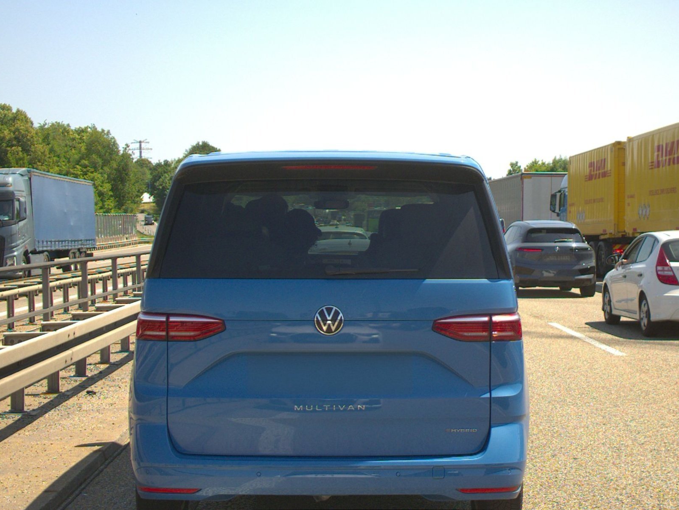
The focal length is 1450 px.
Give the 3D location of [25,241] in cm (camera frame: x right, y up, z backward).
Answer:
(-1079, 47, -5019)

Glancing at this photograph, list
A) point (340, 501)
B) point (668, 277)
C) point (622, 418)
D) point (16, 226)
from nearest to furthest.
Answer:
point (340, 501) → point (622, 418) → point (668, 277) → point (16, 226)

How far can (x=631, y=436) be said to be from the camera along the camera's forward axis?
10.7 m

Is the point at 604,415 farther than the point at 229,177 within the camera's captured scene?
Yes

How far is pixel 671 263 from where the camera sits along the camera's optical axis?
1969 centimetres

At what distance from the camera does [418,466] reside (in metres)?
6.37

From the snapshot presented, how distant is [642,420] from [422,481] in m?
5.61

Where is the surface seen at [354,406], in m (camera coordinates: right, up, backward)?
(0.07, -0.66, -6.33)

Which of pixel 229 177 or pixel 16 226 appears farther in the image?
pixel 16 226

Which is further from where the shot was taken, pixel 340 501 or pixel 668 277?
pixel 668 277

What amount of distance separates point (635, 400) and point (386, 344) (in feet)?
22.5

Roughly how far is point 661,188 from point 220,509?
106ft

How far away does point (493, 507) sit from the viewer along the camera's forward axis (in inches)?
250

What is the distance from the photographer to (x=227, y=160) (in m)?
6.88

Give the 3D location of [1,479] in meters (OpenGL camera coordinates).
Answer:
(-1.93, -1.27, -8.35)

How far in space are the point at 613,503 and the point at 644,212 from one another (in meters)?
32.2

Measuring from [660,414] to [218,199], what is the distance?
253 inches

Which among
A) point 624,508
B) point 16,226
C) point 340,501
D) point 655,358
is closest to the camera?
point 340,501

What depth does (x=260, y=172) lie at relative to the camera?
21.0 ft

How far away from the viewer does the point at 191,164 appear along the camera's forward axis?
657cm

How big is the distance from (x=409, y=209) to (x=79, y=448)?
388cm

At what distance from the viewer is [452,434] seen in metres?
6.35

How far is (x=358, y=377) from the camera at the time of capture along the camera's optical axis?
6.35m
